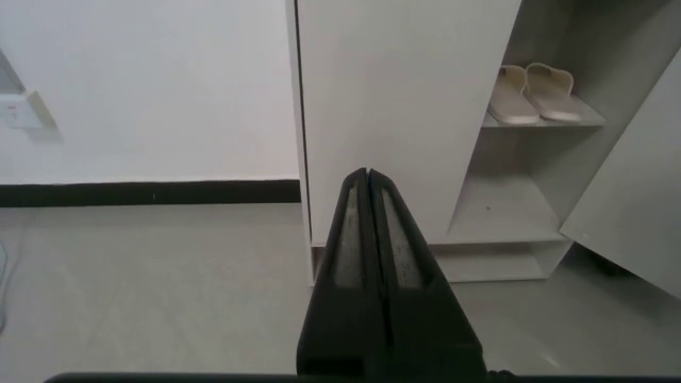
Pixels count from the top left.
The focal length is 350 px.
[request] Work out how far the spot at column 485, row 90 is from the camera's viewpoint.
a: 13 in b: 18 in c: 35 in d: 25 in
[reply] b: 18 in
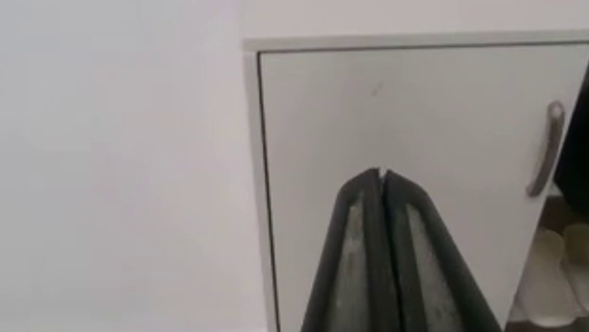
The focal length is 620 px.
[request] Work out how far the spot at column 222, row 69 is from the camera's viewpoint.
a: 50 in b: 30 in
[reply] b: 30 in
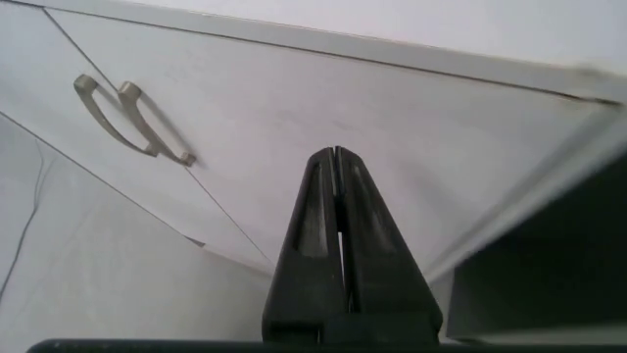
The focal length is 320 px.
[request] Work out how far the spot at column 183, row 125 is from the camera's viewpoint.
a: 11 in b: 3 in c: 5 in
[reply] a: 11 in
